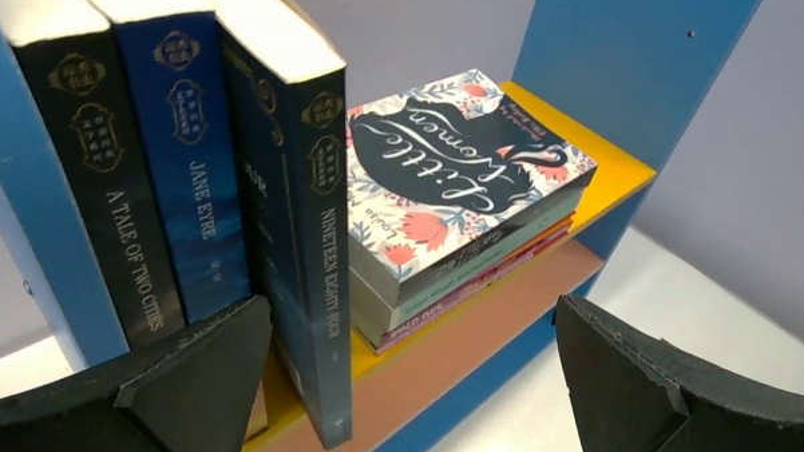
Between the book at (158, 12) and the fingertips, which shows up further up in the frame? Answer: The book at (158, 12)
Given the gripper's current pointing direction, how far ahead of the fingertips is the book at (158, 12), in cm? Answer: 3.5 centimeters
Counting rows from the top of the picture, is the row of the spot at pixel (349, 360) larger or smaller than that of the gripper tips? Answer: Larger
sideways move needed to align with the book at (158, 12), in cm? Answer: Left by 5.7 centimeters
